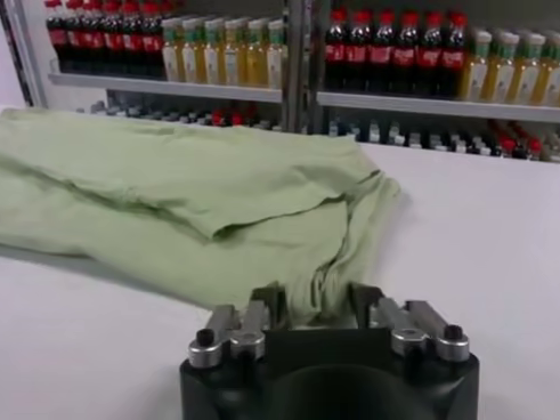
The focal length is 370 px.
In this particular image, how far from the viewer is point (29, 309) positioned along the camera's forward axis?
231 millimetres

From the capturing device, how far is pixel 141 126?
540mm

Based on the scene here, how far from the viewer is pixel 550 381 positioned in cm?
17.3

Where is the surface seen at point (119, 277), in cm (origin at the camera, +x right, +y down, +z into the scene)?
(-10.8, 4.6, 25.9)

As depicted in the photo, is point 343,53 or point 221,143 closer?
point 221,143

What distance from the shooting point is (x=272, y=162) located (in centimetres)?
41.3

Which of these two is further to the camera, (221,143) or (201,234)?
(221,143)

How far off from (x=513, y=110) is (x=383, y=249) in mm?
1050

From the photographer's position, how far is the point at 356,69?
116.3 cm

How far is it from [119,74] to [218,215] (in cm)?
125.4

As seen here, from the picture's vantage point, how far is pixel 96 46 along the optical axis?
1.33m

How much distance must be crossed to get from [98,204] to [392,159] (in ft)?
1.06

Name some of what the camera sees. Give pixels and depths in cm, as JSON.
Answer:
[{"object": "shirt", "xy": [168, 188], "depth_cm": 35.1}]

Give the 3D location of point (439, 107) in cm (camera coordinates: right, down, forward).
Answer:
(49.3, -31.5, 111.6)

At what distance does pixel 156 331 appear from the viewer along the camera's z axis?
0.21 meters

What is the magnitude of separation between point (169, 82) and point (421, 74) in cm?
83.4

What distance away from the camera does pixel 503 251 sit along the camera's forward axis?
27.2 cm

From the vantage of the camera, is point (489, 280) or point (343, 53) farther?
point (343, 53)
